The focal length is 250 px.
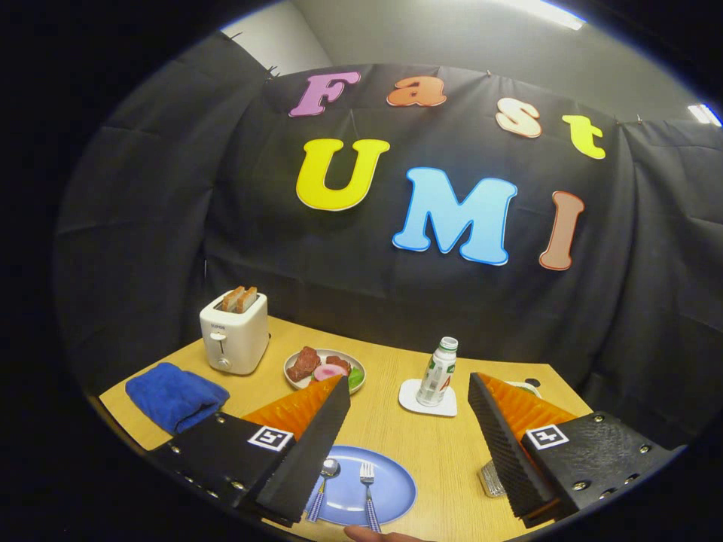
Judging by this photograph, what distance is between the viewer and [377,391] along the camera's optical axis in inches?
16.20

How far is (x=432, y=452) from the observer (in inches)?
10.27

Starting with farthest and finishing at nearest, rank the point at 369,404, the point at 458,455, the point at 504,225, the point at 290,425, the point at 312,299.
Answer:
1. the point at 312,299
2. the point at 504,225
3. the point at 369,404
4. the point at 458,455
5. the point at 290,425

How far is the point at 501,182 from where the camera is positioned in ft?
1.507

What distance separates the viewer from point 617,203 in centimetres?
36.0

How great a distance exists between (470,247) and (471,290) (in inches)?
4.52

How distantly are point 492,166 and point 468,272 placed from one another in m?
0.295

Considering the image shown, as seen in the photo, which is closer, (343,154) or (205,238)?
(343,154)

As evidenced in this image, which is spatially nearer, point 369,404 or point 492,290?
point 369,404

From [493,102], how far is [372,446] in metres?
0.884

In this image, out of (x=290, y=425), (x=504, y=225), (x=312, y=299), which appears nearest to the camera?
(x=290, y=425)

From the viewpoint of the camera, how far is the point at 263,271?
650 mm

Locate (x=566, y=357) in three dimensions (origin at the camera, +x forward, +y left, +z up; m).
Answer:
(0.444, -0.525, -0.264)

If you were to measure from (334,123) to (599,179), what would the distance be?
2.390 feet

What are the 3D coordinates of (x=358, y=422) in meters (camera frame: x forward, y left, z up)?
(0.324, 0.020, -0.273)

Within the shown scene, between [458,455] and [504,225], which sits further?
[504,225]

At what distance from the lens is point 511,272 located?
476mm

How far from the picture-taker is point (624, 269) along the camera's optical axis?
352 millimetres

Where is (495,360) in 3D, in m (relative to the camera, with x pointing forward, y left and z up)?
(0.522, -0.330, -0.266)

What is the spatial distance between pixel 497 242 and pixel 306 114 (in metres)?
0.655

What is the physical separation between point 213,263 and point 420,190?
655 mm

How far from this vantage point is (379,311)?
22.67 inches

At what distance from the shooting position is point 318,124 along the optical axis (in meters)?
0.562
